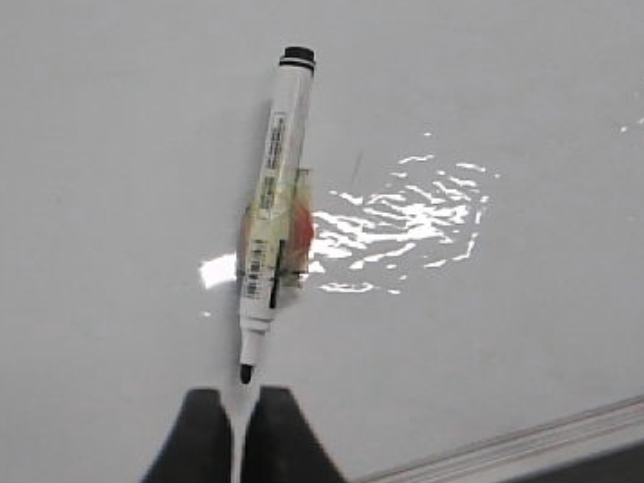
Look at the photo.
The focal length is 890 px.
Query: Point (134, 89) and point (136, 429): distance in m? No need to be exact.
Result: Just about 0.14 m.
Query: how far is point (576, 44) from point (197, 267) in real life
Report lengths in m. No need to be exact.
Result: 0.20 m or so.
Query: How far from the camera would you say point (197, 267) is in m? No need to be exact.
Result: Somewhere near 0.37 m.
